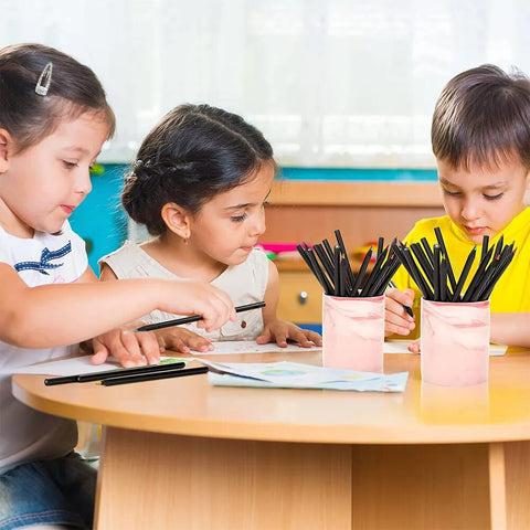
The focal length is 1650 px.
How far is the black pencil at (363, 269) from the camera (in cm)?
214.5
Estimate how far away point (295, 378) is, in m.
2.053
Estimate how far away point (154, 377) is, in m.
2.095
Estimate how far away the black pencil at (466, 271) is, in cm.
206.4
